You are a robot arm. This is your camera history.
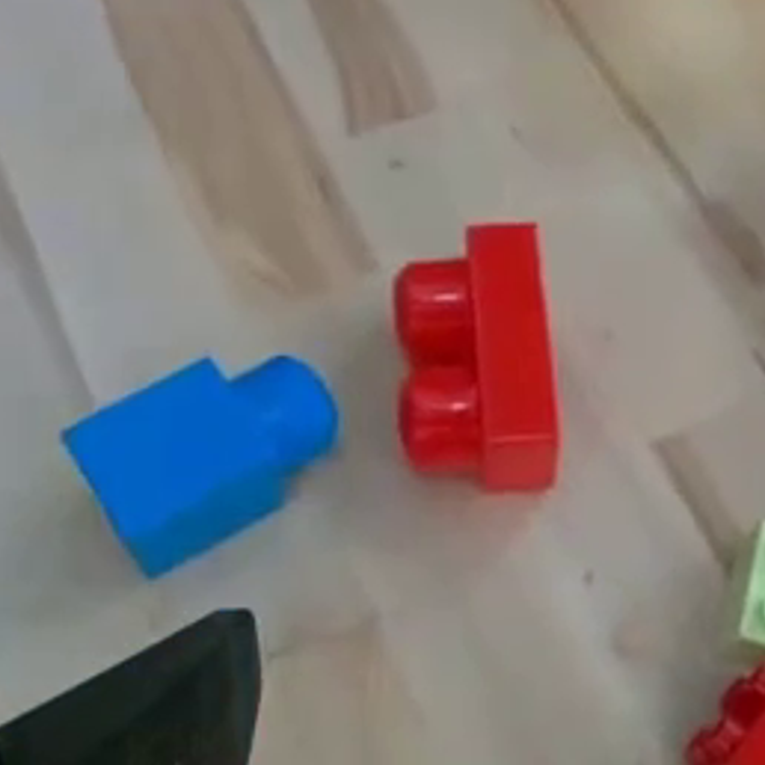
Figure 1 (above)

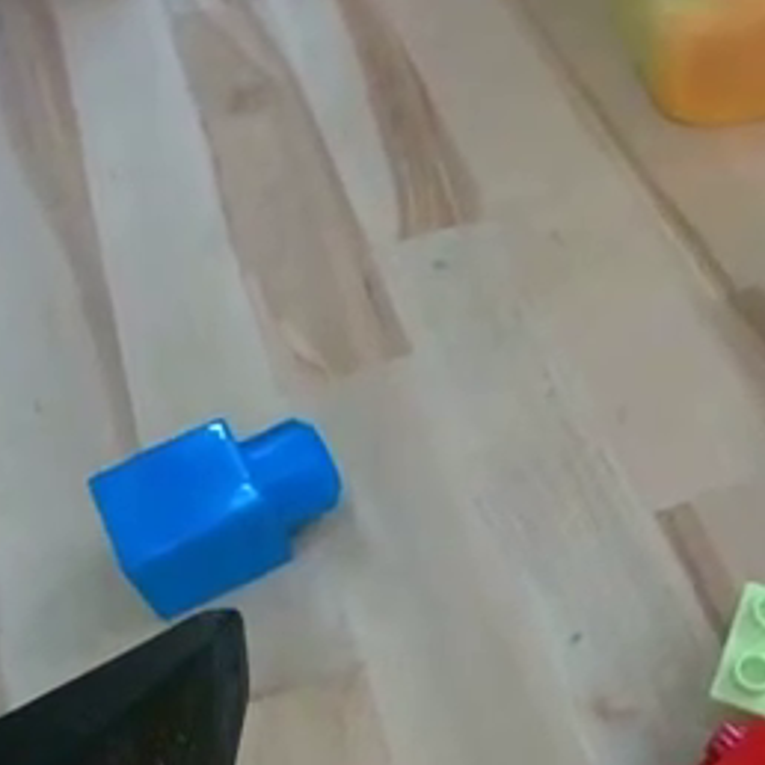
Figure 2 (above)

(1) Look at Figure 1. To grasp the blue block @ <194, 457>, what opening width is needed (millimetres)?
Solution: About 40 millimetres across.
